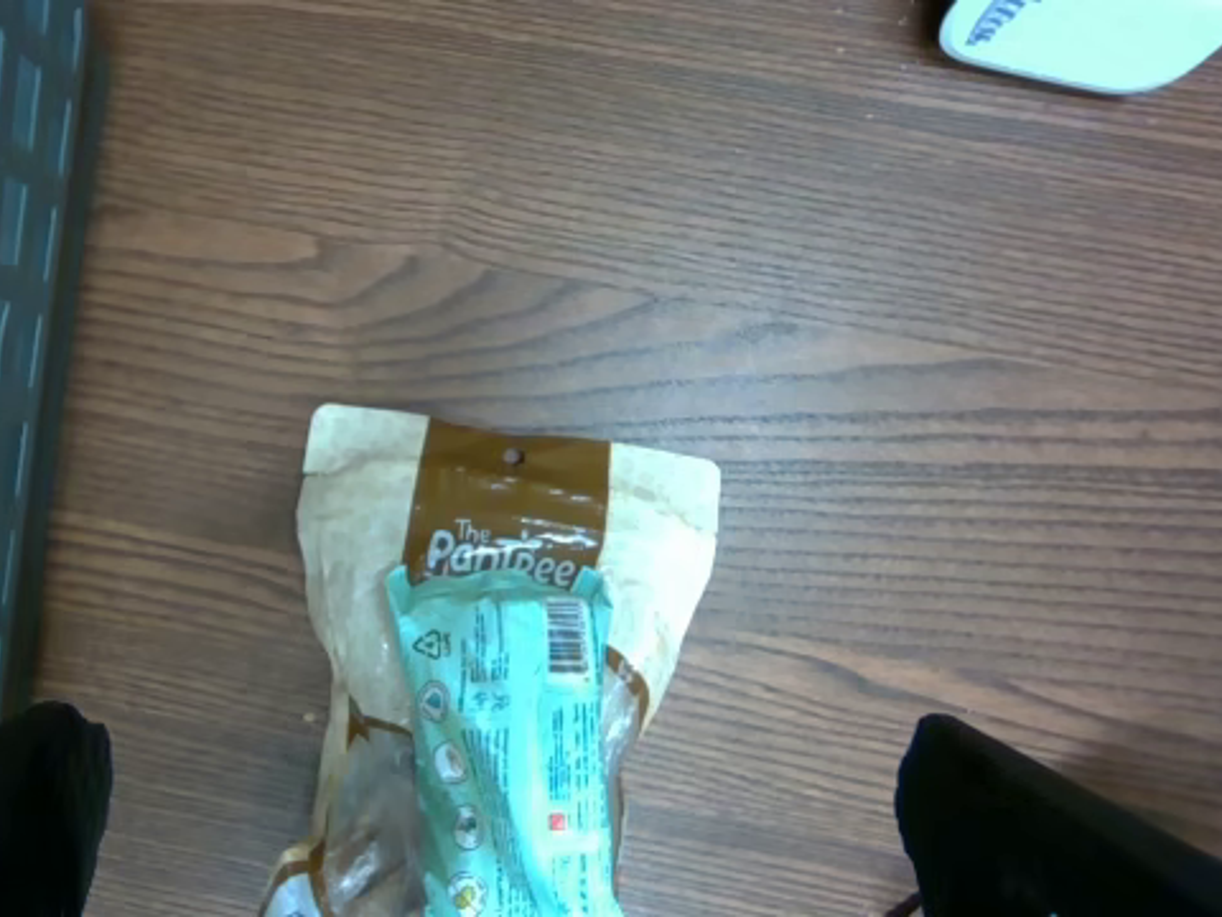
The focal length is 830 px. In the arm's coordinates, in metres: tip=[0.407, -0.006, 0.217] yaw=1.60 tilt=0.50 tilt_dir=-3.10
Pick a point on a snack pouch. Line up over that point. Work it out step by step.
Snack pouch: pixel (512, 526)
Spot straight below the gripper: (494, 584)
Error right in the picture ~ 0.007 m
Error up in the picture ~ 0.019 m
Picture right, in the arm's axes = (cos(yaw), sin(yaw)) = (cos(1.60), sin(1.60)) = (-0.029, 1.000)
Picture up, in the arm's axes = (-sin(yaw), cos(yaw)) = (-1.000, -0.029)
Move = error right * picture right + error up * picture up = 0.007 * (-0.029, 1.000) + 0.019 * (-1.000, -0.029) = (-0.019, 0.006) m
Target = tip + move = (0.407, -0.006) + (-0.019, 0.006) = (0.388, 0.000) m
Length of the move = sqrt((-0.019)**2 + 0.006**2) = 0.01992 m
Lined up to begin with (within 0.02 m)? 0.01992 < 0.02, so yes
